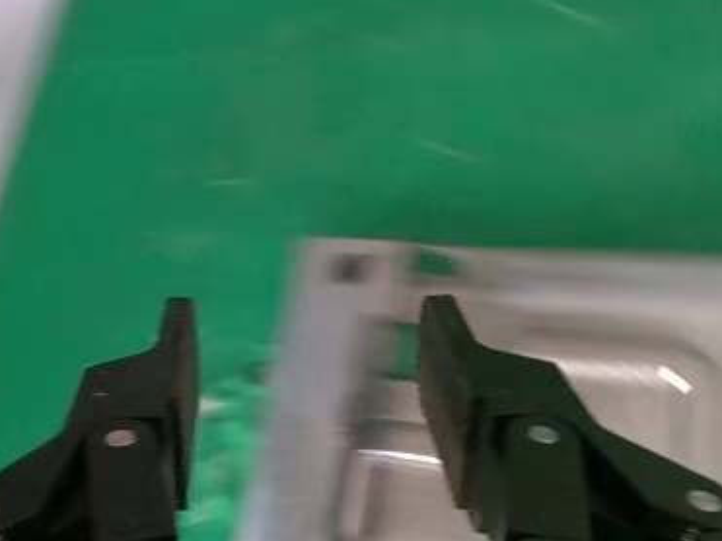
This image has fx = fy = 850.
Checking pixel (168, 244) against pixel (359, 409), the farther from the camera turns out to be pixel (168, 244).
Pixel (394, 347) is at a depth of 8 inches.
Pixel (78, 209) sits 10 inches from the camera.
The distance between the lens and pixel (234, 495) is 8 inches.
